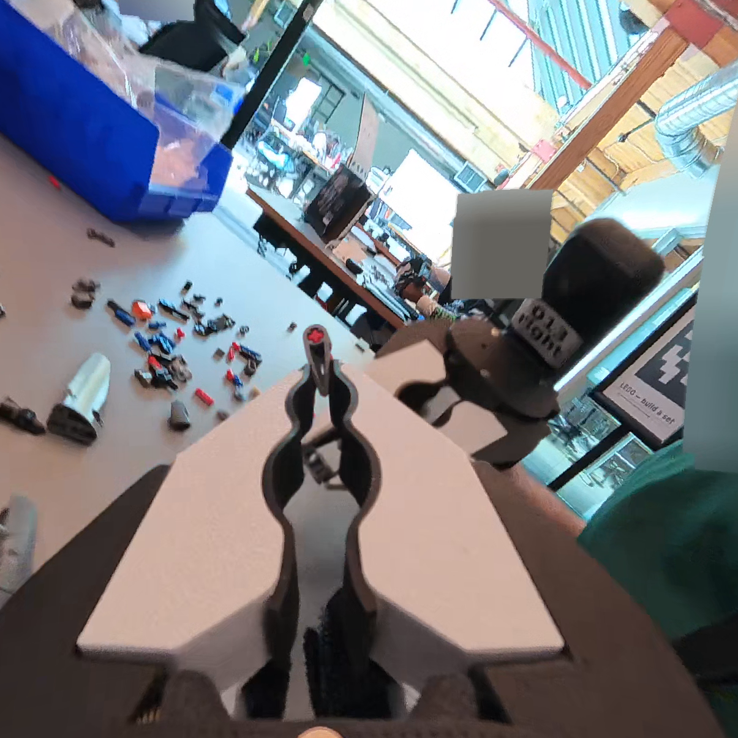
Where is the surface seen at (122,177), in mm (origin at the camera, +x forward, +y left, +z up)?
(465, 235, 177)

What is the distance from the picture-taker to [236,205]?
4.763 m

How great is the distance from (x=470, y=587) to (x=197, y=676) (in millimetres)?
39

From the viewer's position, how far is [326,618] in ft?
0.812

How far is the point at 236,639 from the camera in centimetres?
6.2

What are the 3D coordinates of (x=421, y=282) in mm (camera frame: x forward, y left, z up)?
(2183, -207, 354)

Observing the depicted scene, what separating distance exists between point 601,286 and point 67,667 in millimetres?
251

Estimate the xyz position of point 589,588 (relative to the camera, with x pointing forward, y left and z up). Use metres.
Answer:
(0.071, -0.031, -0.032)

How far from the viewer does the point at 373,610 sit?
6.6 cm

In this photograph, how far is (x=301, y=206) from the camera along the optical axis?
2.386 m

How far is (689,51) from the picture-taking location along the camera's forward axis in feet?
12.623

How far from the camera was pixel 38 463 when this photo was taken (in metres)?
0.206

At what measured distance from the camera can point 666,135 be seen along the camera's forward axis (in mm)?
4207

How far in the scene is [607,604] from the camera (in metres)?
0.069
